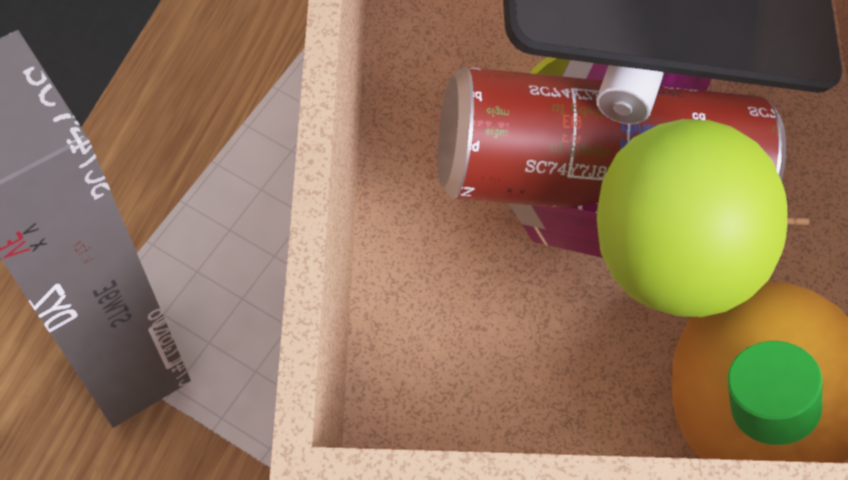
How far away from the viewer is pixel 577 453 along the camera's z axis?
514mm

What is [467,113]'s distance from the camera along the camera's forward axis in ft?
1.53

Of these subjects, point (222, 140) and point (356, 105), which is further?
point (222, 140)

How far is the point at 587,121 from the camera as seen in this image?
47.4cm

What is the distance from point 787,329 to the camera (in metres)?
0.45

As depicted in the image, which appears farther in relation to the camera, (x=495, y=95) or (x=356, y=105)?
(x=356, y=105)

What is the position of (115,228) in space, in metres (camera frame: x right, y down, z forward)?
(-0.099, -0.004, 0.390)

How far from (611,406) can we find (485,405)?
2.13 inches

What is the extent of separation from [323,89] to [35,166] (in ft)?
0.32

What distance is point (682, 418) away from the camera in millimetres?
480

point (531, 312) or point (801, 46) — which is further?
point (531, 312)

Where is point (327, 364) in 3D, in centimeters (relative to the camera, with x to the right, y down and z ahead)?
(-3.1, 4.0, 39.7)

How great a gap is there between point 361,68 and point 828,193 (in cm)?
22.7

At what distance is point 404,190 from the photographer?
0.57 m

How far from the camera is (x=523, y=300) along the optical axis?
0.55 m

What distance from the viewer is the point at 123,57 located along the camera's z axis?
4.348 ft

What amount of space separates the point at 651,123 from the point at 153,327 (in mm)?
207

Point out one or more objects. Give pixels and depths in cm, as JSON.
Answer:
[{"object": "box", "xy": [76, 247], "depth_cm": 38.6}]
